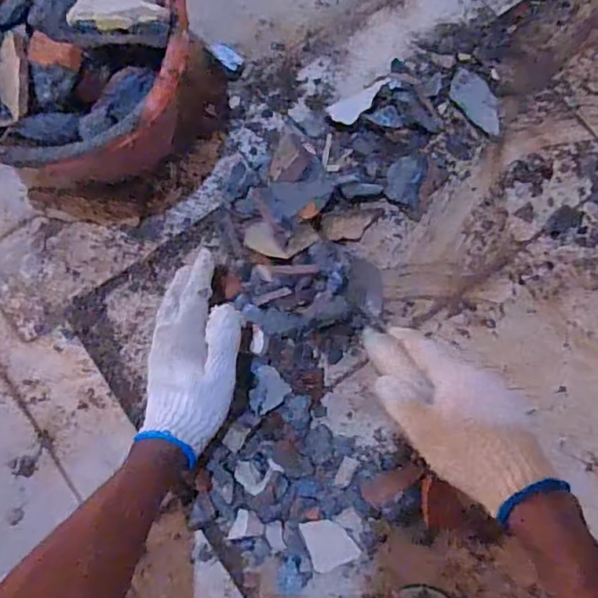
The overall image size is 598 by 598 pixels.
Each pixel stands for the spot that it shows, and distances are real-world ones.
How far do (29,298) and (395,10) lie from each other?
0.511 meters

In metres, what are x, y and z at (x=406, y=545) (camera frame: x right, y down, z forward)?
(0.102, 0.235, 0.541)

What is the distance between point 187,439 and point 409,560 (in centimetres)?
24.1

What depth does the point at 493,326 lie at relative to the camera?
0.587 m

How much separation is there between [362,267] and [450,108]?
8.44 inches

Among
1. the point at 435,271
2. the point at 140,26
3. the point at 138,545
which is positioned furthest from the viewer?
the point at 435,271

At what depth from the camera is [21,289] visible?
1.962ft

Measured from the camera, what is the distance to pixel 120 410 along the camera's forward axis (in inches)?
22.52

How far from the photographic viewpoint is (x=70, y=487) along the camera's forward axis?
1.832 ft

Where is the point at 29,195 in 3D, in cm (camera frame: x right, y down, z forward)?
(-28.8, -11.0, 60.9)

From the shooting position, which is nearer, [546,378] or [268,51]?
[546,378]

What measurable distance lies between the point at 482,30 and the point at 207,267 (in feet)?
1.344

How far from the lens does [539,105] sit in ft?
2.064

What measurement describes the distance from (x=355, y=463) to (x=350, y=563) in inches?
3.68

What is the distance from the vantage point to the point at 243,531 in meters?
0.545

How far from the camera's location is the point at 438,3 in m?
0.642

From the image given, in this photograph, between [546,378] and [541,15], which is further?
[541,15]

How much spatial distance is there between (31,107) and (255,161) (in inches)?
8.89

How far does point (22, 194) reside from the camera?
0.612 m

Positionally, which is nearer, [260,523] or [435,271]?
[260,523]

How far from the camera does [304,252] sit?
1.866 feet

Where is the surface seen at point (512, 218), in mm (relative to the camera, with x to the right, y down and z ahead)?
(228, -86, 609)

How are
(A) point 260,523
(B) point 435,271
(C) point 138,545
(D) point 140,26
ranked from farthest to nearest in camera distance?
(B) point 435,271 > (A) point 260,523 > (D) point 140,26 > (C) point 138,545
